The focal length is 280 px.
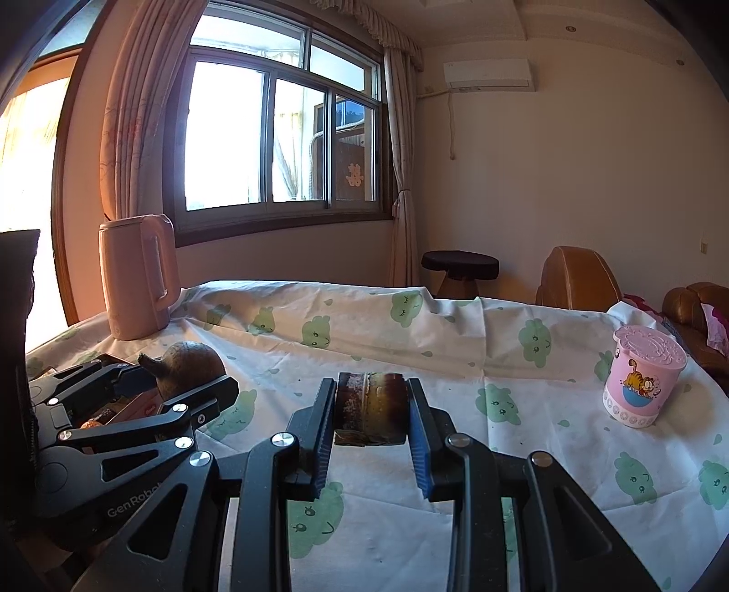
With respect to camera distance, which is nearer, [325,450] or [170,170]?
[325,450]

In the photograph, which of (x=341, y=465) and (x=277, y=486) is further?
(x=341, y=465)

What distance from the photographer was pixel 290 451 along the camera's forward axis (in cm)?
7.3

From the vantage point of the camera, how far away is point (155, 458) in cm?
6.8

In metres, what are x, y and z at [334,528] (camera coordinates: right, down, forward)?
(-0.021, 0.137, 0.139)

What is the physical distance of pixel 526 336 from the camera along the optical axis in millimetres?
305

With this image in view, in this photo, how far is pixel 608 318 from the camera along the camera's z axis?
298mm

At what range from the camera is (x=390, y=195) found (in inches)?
88.25

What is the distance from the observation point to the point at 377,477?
17.9cm

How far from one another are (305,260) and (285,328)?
1.33 m

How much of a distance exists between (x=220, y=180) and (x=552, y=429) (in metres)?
1.56

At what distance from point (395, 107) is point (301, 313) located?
2.25 m

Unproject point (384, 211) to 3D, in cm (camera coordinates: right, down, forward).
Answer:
(14.6, -86.8, 226.5)

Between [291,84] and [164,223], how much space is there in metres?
1.64

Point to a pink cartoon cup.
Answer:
(645, 383)

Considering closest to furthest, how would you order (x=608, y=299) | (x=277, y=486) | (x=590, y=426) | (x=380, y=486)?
1. (x=277, y=486)
2. (x=380, y=486)
3. (x=590, y=426)
4. (x=608, y=299)

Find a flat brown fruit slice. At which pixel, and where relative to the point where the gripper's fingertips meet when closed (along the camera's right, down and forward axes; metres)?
[372, 405], offset (0.001, -0.001, -0.026)

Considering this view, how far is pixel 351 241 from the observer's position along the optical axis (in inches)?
77.12

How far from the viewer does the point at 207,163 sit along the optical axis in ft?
3.56
